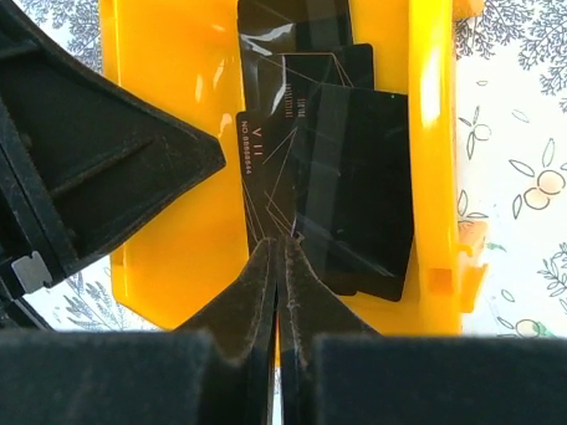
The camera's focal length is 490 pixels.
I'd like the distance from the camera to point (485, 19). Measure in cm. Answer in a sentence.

I'd say 18.7 centimeters.

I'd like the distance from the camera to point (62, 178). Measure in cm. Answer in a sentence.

I'd say 14.3 centimeters.

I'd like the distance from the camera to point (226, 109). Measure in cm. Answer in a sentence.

I'd say 21.6 centimeters.

